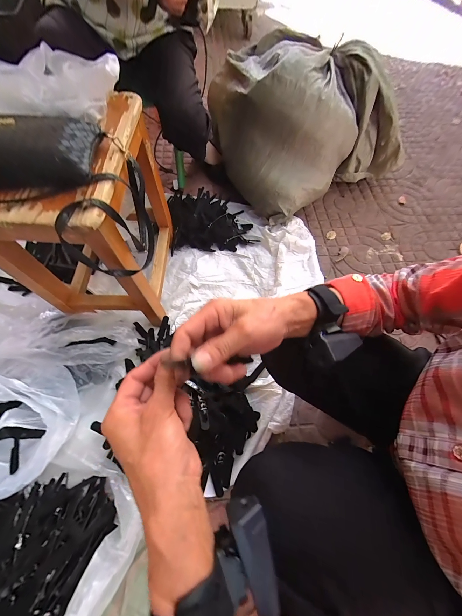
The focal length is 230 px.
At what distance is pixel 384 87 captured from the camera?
30.35 inches

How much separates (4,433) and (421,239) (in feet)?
4.413

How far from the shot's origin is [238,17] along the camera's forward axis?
1.424 m

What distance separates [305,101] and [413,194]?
67.0 cm

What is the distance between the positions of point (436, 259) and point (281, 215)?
0.564 meters

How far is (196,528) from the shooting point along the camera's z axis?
0.532ft

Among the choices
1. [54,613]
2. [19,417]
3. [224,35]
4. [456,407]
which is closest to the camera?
[456,407]

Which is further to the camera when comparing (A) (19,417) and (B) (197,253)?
(B) (197,253)

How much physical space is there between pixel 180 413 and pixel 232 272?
55.8 centimetres

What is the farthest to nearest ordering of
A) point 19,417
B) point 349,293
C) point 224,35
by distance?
point 224,35
point 19,417
point 349,293

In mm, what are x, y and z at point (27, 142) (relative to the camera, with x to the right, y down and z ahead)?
(-244, -198, 276)

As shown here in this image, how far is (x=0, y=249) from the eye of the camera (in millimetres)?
364

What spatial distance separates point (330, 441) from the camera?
1.774 ft

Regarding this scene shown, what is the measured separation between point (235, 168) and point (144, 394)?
2.565 feet

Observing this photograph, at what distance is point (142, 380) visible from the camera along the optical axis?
219 mm

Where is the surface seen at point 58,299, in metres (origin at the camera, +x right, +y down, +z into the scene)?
(-0.376, -0.017, 0.501)

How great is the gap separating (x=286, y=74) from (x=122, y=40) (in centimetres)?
42.1

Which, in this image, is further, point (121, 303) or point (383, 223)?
point (383, 223)

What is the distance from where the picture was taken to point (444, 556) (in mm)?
188

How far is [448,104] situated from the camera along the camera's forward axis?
149.6cm

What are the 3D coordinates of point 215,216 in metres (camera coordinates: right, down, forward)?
(-0.051, -0.297, 0.750)

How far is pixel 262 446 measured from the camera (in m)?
0.495
